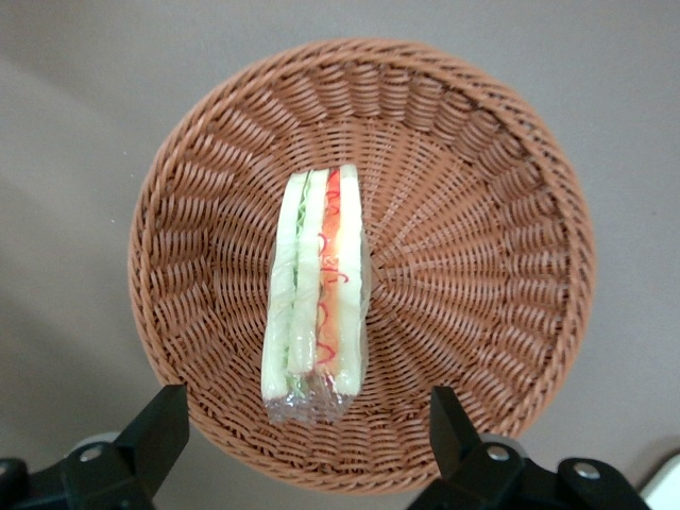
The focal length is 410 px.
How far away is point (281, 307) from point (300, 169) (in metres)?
0.127

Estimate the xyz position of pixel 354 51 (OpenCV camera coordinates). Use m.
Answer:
(0.007, -0.120, 0.235)

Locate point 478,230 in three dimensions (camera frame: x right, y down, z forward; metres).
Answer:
(0.095, -0.021, 0.289)

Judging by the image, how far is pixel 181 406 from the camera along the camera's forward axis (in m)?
0.143

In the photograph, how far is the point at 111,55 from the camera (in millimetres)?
296

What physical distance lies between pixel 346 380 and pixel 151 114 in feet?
0.798

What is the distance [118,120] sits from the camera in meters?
0.303

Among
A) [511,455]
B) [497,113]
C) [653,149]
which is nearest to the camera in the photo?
[511,455]

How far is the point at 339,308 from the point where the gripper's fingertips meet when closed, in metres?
0.047

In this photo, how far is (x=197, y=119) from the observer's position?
9.76 inches

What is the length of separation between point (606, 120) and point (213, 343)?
0.325 m

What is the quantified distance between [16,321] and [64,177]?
124 millimetres

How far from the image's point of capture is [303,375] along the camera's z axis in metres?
0.191

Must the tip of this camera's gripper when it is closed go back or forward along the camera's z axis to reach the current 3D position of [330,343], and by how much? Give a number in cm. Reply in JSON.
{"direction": "forward", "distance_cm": 3.1}

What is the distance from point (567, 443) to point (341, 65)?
328 mm

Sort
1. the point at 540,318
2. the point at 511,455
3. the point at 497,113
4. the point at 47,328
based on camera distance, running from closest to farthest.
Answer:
the point at 511,455 → the point at 497,113 → the point at 540,318 → the point at 47,328

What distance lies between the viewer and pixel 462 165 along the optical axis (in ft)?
0.931

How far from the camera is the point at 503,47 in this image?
285mm

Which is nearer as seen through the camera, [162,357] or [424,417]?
[162,357]

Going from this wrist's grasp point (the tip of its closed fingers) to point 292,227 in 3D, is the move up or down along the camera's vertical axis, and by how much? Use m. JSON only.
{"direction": "up", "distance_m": 0.069}

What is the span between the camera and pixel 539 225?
26.4cm

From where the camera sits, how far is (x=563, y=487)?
0.094 metres

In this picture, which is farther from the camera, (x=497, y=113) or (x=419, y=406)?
(x=419, y=406)

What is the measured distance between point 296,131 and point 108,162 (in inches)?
5.80

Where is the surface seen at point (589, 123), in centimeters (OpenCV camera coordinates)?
(17.4, -9.7, 29.0)

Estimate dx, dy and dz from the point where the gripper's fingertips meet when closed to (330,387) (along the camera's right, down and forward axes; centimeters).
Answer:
(0.7, 0.7, 2.9)

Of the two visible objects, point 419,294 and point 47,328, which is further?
point 47,328
